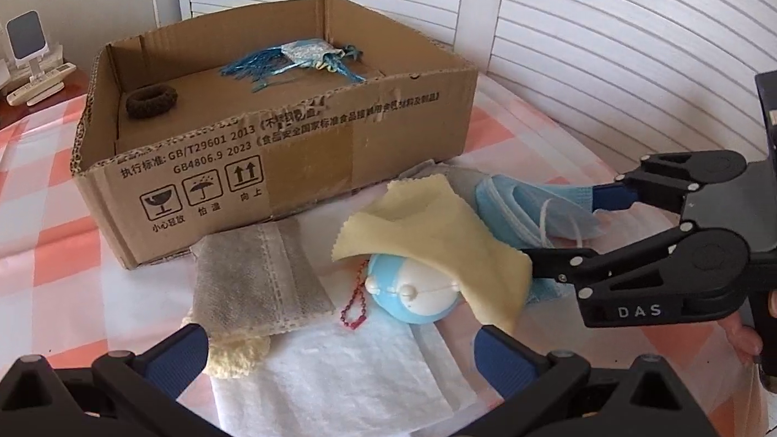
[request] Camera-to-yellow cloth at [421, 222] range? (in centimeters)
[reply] 19.2 cm
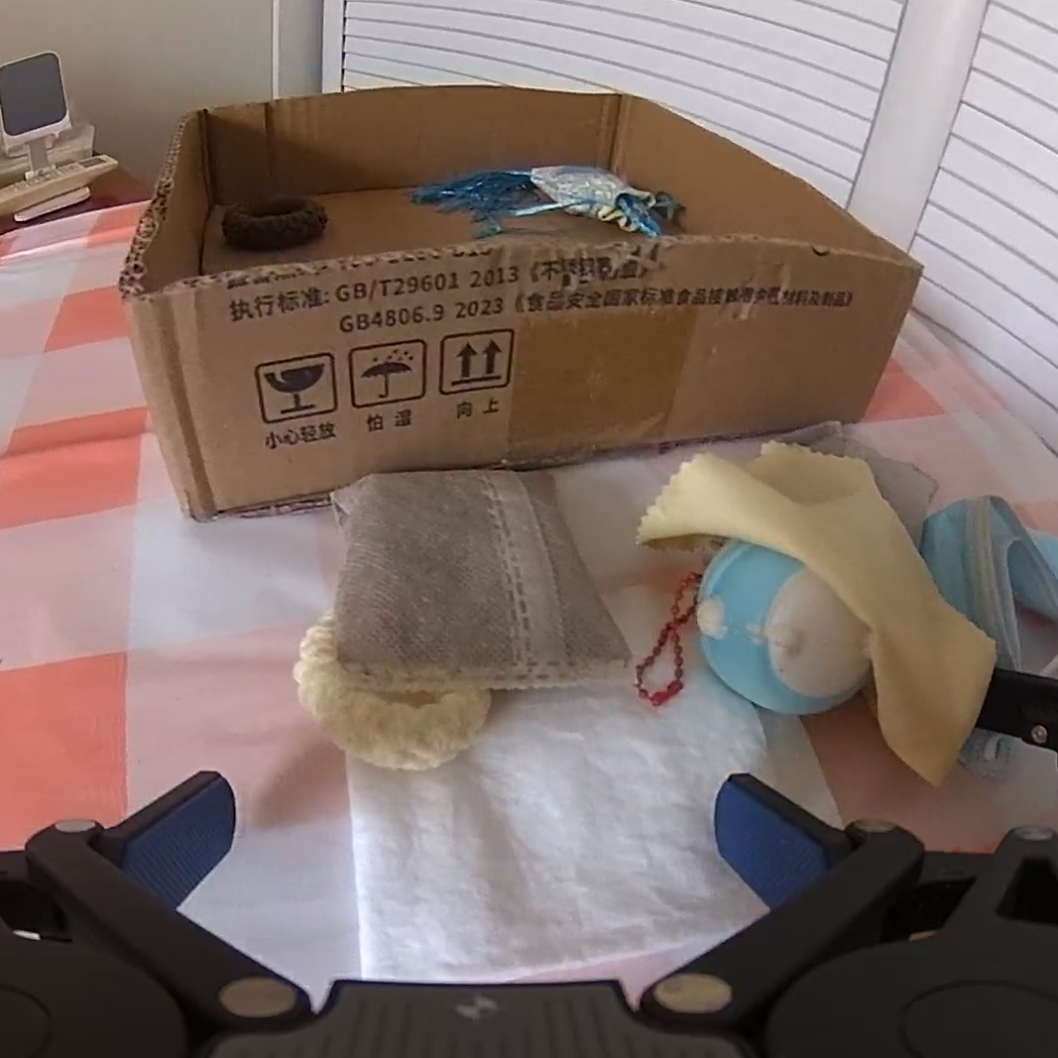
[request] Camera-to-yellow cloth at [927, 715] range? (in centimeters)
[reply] 14.9 cm
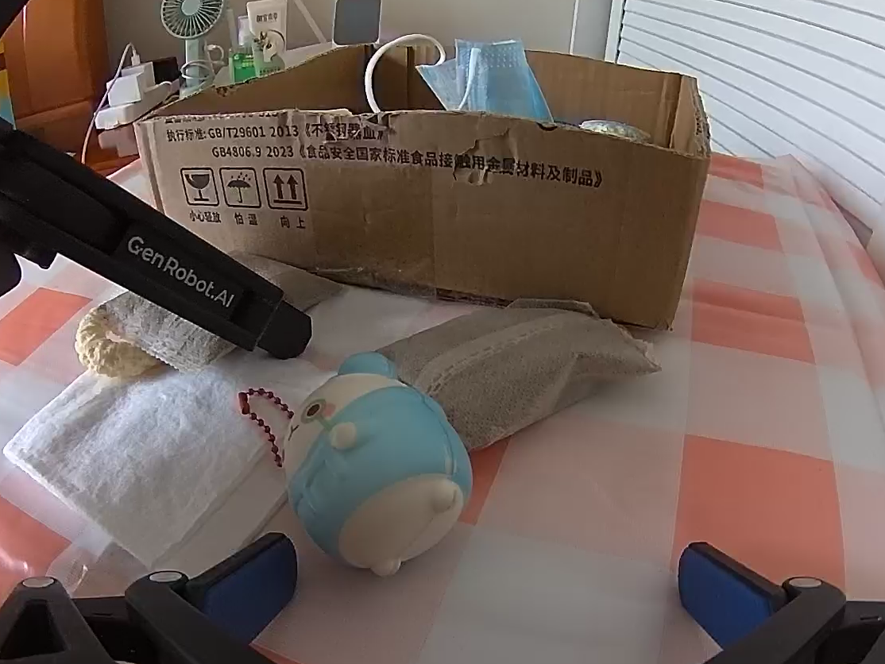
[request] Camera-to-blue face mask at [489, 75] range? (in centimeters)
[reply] 19.7 cm
